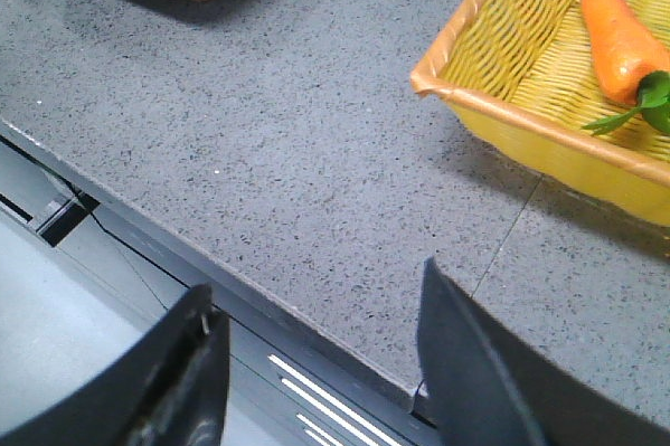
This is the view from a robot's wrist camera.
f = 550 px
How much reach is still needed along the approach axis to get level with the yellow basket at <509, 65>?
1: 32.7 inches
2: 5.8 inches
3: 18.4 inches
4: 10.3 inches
4: 10.3 inches
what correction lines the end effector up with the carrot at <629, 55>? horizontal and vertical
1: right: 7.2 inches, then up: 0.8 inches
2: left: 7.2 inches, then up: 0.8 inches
1: right: 7.2 inches, then up: 0.8 inches
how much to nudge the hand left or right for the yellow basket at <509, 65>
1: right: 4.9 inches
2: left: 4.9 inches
1: right: 4.9 inches
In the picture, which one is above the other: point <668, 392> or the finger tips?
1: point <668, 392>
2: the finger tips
2: the finger tips
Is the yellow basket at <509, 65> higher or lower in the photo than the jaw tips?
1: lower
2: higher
2: higher
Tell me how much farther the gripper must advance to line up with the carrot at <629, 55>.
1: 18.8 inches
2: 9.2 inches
2: 9.2 inches
